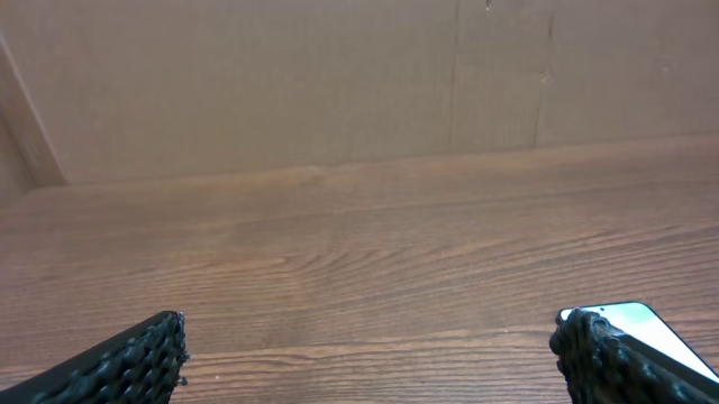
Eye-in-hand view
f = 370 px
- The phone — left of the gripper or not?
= No
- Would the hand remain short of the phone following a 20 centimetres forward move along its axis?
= No
